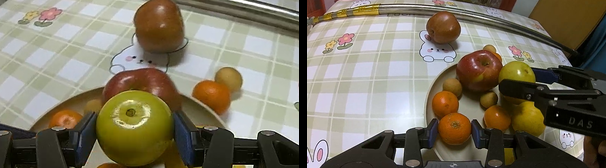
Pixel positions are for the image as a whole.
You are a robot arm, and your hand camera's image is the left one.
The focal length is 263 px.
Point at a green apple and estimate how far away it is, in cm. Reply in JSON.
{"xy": [134, 127], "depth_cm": 12.3}
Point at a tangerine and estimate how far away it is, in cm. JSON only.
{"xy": [211, 96], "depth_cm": 22.6}
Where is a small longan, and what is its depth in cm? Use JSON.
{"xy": [229, 78], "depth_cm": 24.7}
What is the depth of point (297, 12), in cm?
29.9
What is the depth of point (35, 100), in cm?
29.1
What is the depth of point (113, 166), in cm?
18.1
